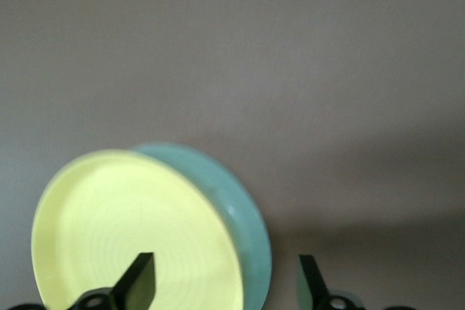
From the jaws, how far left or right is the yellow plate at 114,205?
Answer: I'd say 4.0 inches to the left.
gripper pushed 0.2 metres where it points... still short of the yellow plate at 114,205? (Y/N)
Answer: N
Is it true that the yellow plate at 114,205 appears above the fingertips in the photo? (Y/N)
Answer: Y.
